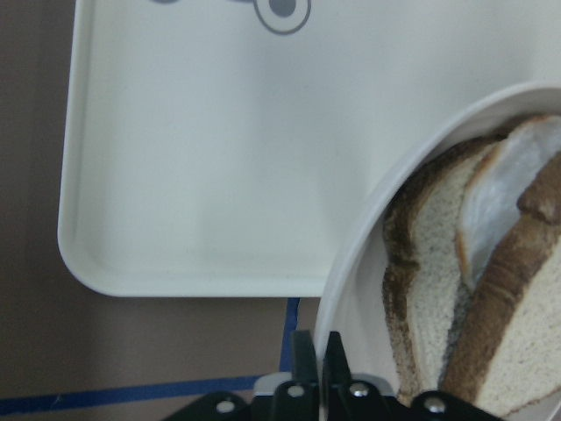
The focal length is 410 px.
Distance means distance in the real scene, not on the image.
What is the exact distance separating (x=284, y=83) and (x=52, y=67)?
0.412ft

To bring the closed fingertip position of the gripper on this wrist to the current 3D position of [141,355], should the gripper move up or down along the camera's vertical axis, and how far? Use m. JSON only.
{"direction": "down", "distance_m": 0.028}

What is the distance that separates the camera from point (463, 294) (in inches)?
6.10

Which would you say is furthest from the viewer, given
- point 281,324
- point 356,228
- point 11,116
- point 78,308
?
point 281,324

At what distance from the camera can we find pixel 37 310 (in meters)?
0.219

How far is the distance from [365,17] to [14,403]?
0.305m

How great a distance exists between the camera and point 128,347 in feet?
0.782

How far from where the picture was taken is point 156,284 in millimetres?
237

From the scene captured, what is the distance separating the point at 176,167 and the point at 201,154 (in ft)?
0.052

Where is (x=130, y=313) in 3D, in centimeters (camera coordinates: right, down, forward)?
(-8.9, 5.9, 23.6)

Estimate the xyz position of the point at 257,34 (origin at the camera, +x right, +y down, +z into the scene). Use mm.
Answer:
(-15, -104, 237)

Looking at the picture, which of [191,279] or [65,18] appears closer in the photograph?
[65,18]

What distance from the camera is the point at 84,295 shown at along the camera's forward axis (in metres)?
0.226

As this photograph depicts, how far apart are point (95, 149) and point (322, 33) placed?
15.0cm

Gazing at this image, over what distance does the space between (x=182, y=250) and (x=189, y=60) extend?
10.8 cm

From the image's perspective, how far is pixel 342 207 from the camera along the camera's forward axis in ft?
0.897

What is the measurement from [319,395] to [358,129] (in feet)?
0.608

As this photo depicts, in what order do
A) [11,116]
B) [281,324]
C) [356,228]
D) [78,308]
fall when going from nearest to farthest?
[356,228], [11,116], [78,308], [281,324]

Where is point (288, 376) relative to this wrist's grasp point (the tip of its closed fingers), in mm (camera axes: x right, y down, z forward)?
(-11, -5, -30)

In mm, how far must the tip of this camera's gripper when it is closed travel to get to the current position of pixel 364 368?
26

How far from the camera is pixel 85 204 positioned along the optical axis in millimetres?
217

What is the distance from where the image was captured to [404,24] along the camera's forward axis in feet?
0.884

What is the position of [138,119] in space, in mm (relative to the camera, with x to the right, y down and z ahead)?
(-79, -50, 222)

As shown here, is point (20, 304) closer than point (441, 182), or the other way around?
point (441, 182)

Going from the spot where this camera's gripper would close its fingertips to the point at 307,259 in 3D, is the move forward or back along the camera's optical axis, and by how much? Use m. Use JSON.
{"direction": "forward", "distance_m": 0.109}

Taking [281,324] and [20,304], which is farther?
[281,324]

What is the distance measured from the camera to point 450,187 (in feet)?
0.492
